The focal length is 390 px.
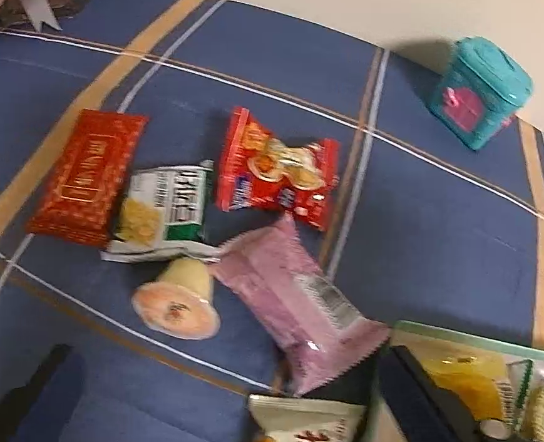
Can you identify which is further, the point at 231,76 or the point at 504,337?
the point at 231,76

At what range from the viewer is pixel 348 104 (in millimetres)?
338

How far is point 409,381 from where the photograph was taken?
9.3 cm

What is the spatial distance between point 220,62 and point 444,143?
224mm

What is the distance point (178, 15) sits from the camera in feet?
1.236

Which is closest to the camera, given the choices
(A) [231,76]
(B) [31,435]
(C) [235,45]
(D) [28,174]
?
(B) [31,435]

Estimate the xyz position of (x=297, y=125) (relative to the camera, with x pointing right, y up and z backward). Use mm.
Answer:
(22, 79, -312)

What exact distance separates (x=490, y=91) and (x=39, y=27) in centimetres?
44.9

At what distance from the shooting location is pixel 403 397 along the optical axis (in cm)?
9.4

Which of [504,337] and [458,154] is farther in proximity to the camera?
[458,154]

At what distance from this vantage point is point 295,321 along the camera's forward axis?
0.198 metres

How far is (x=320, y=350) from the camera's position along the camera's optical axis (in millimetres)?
194

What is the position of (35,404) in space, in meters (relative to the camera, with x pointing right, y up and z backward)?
(-0.054, -0.042, -0.069)

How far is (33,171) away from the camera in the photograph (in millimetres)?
251

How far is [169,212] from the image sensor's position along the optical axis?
0.745 feet

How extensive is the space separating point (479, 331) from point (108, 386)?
257 mm

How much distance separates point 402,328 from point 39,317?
0.730ft
